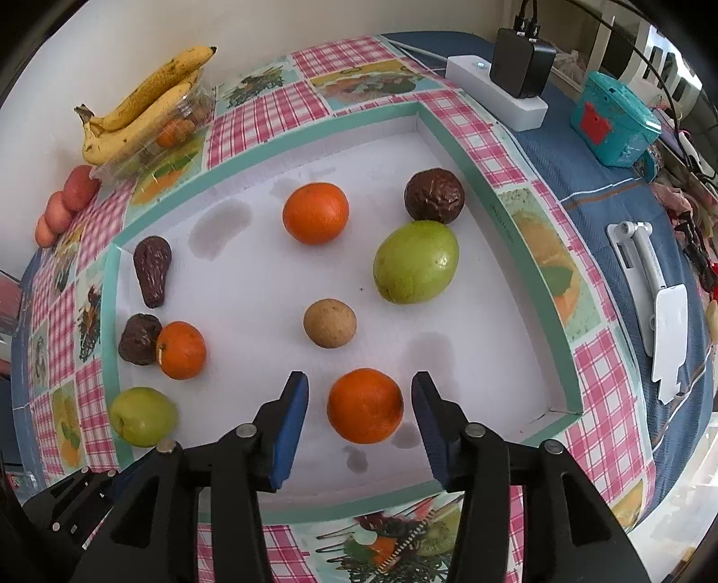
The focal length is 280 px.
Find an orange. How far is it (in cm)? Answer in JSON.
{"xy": [365, 407], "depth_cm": 11.3}
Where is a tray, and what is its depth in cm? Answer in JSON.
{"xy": [492, 345], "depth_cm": 14.0}
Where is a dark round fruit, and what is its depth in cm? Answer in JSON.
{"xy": [432, 193], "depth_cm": 13.7}
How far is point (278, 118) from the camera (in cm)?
21.0
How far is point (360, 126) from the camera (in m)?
0.17
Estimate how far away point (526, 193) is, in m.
0.17
